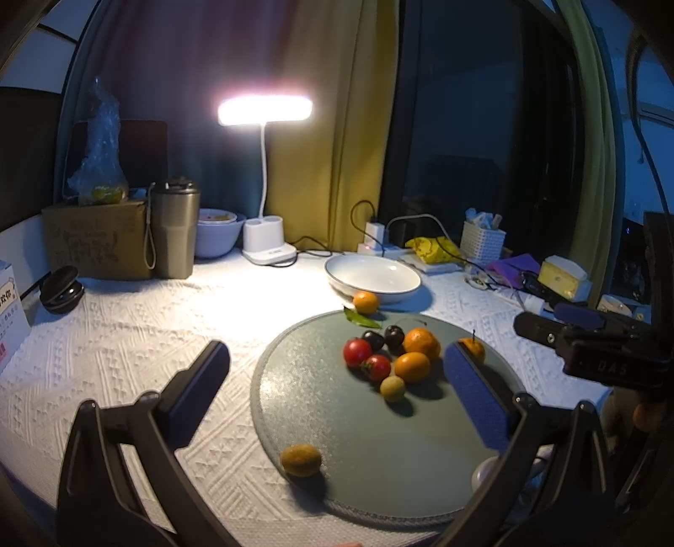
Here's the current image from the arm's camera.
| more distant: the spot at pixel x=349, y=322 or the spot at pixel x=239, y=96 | The spot at pixel x=239, y=96. |
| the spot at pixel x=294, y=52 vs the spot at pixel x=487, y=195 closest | The spot at pixel x=294, y=52. |
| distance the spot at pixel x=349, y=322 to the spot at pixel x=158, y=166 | 0.49 metres. |
